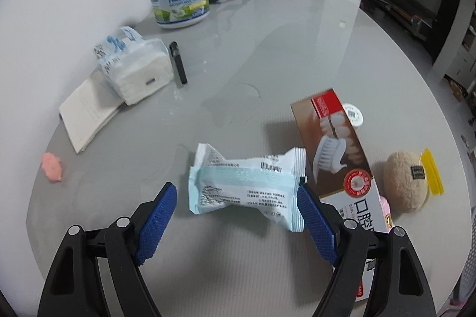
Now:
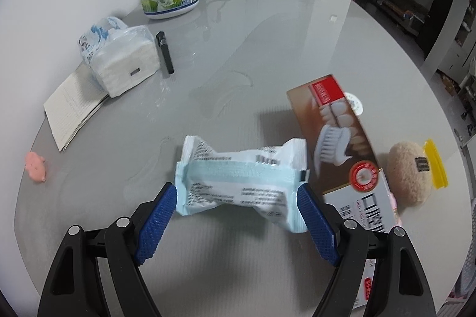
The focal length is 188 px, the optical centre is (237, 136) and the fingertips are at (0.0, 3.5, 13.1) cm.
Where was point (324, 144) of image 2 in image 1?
[322, 154]
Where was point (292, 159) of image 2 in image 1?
[293, 166]
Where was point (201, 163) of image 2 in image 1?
[212, 168]
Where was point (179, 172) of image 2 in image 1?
[192, 176]
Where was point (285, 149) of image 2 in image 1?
[287, 157]
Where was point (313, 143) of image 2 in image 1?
[312, 152]
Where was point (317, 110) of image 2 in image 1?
[318, 122]
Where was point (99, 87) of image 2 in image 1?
[115, 94]
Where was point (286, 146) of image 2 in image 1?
[288, 154]
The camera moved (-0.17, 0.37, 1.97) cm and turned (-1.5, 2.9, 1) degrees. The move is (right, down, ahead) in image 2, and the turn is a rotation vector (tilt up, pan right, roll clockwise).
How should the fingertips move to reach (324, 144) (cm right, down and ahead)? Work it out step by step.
Match in image 1: (322, 154)
Lens distortion: small
Corrected for the turn = (322, 154) rotated by (1.5, -2.9, -1) degrees = (311, 147)
Disparity in x = 311 − 324 = -13 px
Pixels from centre = 311 − 237 = 74 px
Depth = (focal length × move right − pixels from centre × move ahead) ÷ disparity = (188 × (-0.17) − 74 × 1.97) ÷ (-13) = (-31.96 − 145.78) ÷ (-13) = -177.74 ÷ (-13) = 13.7 cm
Right of the camera ≈ 6.9 cm
Down from the camera ≈ 0.7 cm
Offset = (right, down, depth) − fingertips = (6.9, 0.7, 13.7) − (0.0, 3.5, 13.1) = (6.9, -2.8, 0.6) cm
If I closed now, would that point be between the fingertips? no
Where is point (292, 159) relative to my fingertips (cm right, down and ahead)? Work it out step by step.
Match in image 1: (293, 166)
Lens distortion: small
Corrected for the turn = (293, 166) rotated by (1.5, -2.9, -1) degrees = (283, 160)
Disparity in x = 283 − 292 = -9 px, too small to triangulate
Depth by eye ≈ 14.0 cm
Right of the camera ≈ 4.3 cm
Down from the camera ≈ 1.8 cm
Offset = (right, down, depth) − fingertips = (4.3, 1.8, 14.0) − (0.0, 3.5, 13.1) = (4.3, -1.7, 0.9) cm
If I closed now, would that point be between the fingertips? maybe
